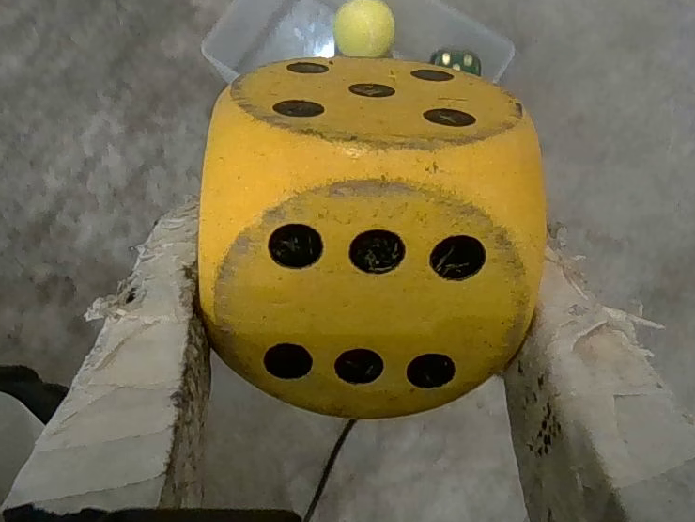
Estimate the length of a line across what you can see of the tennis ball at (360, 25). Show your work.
Actual span ≈ 6.3 cm
Opposite edges: (333, 25), (393, 25)
Span in the image = 393 - 333 = 60 px
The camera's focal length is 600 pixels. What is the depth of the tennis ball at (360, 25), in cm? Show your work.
Depth = focal length · actual span / span in the image = 600 · 6.3 / 60 = 63.0 cm
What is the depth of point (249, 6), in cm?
68.6
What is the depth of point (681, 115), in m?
0.65
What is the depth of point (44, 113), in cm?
68.6
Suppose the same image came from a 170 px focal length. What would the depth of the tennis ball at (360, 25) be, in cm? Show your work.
Depth = focal length · actual span / span in the image = 170 · 6.3 / 60 = 17.9 cm
